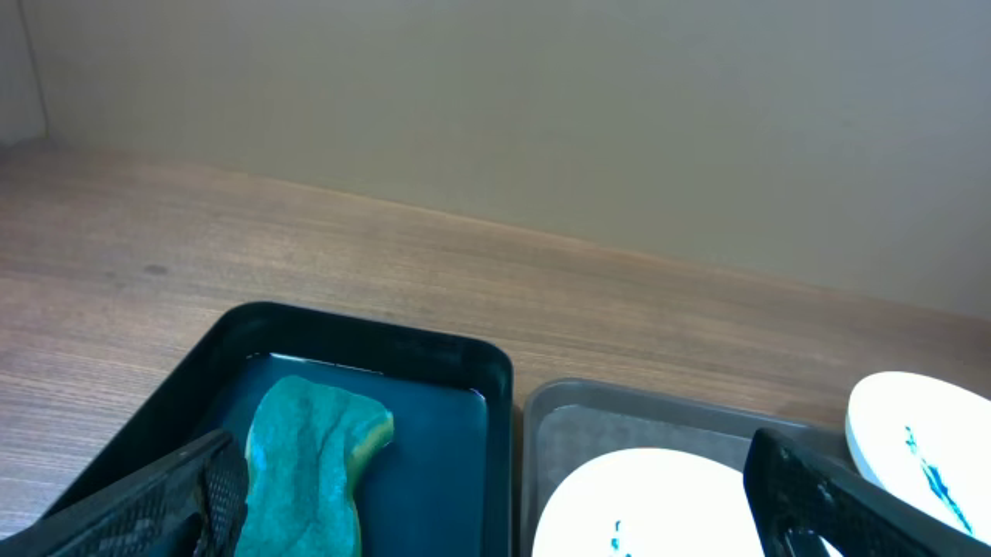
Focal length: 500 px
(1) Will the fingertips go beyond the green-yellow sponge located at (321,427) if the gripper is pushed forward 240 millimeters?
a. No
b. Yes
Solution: b
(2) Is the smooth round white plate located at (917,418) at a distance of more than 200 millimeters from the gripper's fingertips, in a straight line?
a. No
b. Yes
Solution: b
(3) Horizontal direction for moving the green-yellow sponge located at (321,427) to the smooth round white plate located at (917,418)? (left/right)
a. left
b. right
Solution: b
